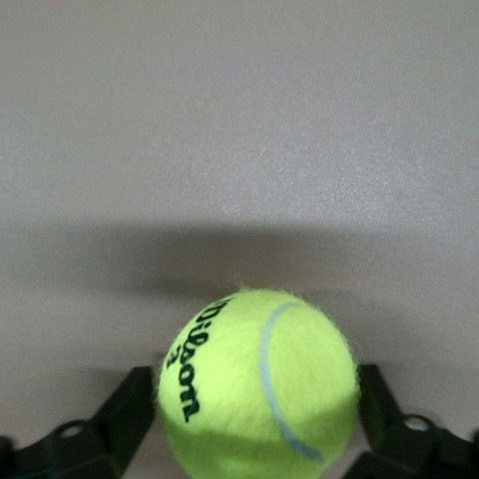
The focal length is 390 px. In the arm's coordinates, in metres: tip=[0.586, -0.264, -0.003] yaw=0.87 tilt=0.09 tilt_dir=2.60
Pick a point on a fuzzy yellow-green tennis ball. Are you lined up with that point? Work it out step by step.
Fuzzy yellow-green tennis ball: at (257, 394)
Where the gripper would land: (256, 381)
Gap right in the picture ≈ 0.005 m
Gap up in the picture ≈ 0.017 m (measured in the arm's xy plane; from this camera angle, the point appears below the landing spot)
Picture right, in the arm's axes = (cos(yaw), sin(yaw)) = (cos(0.87), sin(0.87)) = (0.645, 0.764)
Picture up, in the arm's axes = (-sin(yaw), cos(yaw)) = (-0.764, 0.645)
Move = gap right × picture right + gap up × picture up = 0.005 × (0.645, 0.764) + 0.017 × (-0.764, 0.645) = (-0.010, 0.015) m
New position = tip + move = (0.586, -0.264) + (-0.010, 0.015) = (0.576, -0.249) m
Length of the move = √((-0.010)² + 0.015²) = 0.018 m
Lined up (within 0.02 m)? 0.018 < 0.02, so yes
